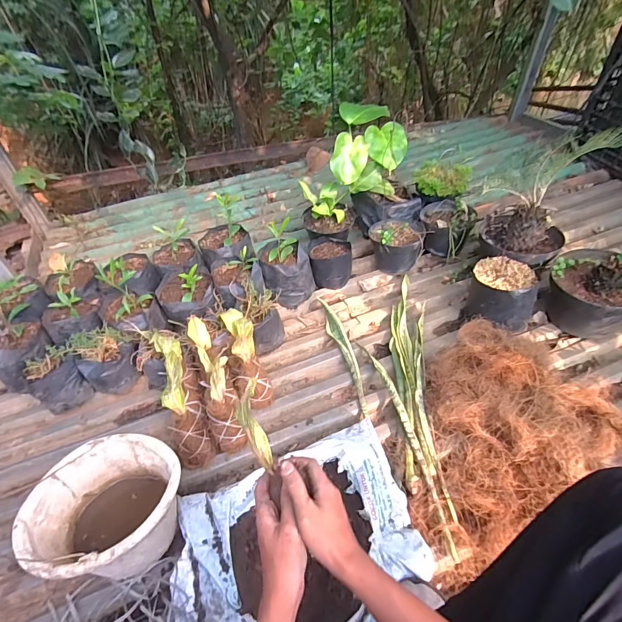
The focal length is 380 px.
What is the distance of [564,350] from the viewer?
939 mm

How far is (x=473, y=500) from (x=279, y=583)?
411 millimetres

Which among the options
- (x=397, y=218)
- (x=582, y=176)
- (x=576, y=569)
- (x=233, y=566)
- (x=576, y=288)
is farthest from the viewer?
(x=582, y=176)

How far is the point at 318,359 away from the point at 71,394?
606mm

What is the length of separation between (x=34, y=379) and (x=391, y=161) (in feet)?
3.537

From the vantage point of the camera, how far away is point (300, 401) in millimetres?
920

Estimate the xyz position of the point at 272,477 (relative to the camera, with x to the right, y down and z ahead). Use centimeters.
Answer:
(-5.2, 22.3, 50.9)

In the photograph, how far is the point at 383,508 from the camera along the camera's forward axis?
0.683 metres

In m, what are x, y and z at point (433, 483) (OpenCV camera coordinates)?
(0.234, 0.330, 0.726)

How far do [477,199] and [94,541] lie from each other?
1.576 meters

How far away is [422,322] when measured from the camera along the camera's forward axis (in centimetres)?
102.7

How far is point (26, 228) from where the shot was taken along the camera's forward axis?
60.85 inches

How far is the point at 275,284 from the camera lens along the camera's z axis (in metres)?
1.101

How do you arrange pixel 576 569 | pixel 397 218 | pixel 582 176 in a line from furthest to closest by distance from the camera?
1. pixel 582 176
2. pixel 397 218
3. pixel 576 569

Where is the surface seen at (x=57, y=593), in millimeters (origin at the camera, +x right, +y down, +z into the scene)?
(-459, 513, 688)

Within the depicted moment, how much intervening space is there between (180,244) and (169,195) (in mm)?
680

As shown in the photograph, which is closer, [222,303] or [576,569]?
[576,569]

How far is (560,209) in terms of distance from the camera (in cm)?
140.9

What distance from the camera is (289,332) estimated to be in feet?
3.585

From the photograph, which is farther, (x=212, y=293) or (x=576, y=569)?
(x=212, y=293)

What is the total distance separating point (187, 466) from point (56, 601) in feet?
0.977

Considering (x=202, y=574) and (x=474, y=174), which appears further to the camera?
(x=474, y=174)

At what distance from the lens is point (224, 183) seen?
1.710 m
